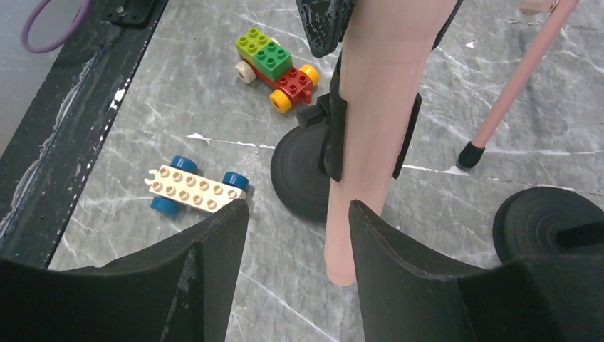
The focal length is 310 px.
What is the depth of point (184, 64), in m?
0.415
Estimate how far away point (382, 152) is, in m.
0.144
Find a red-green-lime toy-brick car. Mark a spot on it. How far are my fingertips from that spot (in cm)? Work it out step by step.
Where the fingertips would meet: at (295, 208), depth ≈ 14.9 cm
Red-green-lime toy-brick car: at (265, 63), depth ≈ 34.7 cm
Ahead = object depth - fingertip depth = 34.7 - 14.9 = 19.8 cm
Right of the fingertips ≈ -4.2 cm
Down from the fingertips ≈ -13.8 cm
Total distance = sqrt(ahead^2 + right^2 + down^2) = sqrt(19.8^2 + (-4.2)^2 + (-13.8)^2) = 24.5 cm
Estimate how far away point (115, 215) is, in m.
0.345
